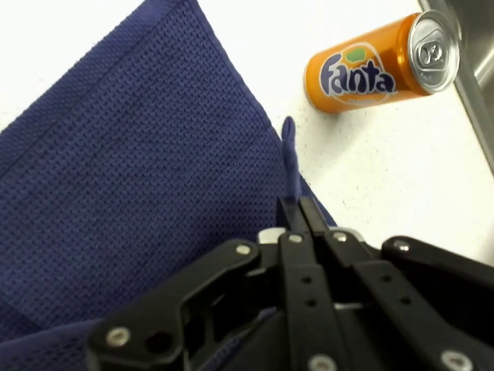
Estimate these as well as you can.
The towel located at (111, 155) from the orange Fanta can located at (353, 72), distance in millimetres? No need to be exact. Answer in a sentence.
The Euclidean distance from the towel to the orange Fanta can measures 184 millimetres.

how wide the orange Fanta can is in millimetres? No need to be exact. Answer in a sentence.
To grasp the orange Fanta can, the gripper must open about 52 millimetres.

